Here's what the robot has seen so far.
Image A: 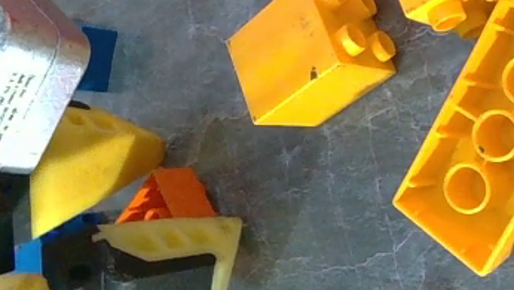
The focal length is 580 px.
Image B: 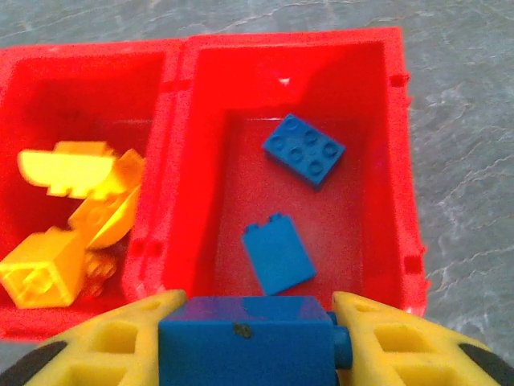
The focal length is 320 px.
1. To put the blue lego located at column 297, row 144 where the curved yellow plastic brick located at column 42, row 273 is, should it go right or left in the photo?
left
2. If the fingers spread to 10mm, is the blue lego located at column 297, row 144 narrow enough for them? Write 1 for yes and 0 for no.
0
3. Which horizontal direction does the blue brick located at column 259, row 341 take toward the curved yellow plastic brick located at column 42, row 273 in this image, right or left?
left
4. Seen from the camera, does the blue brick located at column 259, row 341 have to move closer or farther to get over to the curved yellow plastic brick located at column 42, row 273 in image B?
farther
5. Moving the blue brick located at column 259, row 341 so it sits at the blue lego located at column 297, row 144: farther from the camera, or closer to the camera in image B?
farther
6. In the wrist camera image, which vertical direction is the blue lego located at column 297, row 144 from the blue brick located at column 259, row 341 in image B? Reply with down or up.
up
